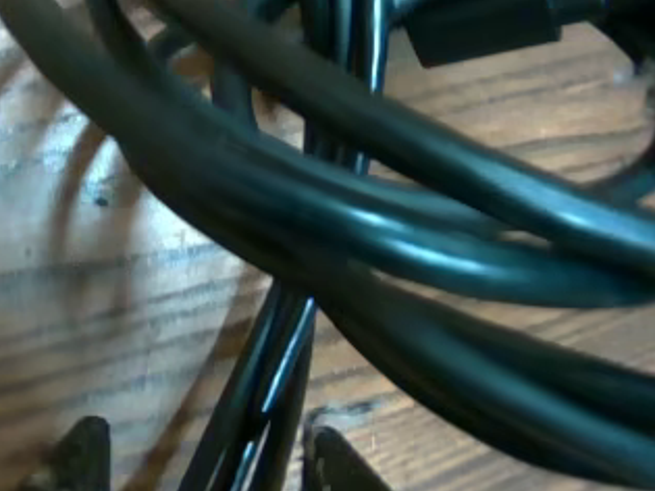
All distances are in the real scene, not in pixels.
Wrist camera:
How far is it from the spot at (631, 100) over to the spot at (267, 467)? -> Estimated: 13.4 centimetres.
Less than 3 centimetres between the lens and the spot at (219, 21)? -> No
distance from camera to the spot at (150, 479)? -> The depth is 11.9 centimetres.
